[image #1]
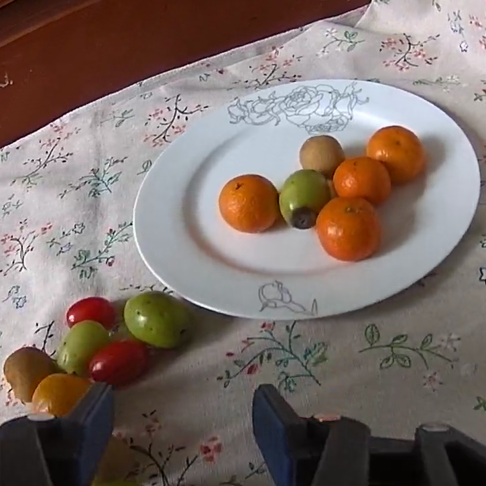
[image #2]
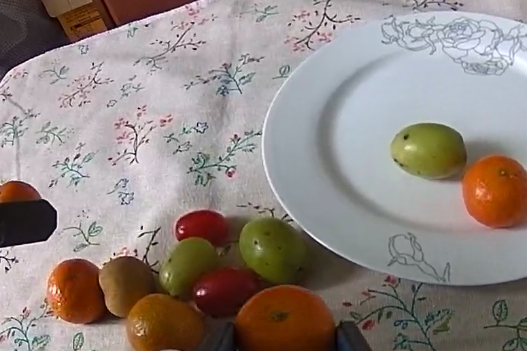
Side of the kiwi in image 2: left.
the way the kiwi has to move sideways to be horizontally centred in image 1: left.
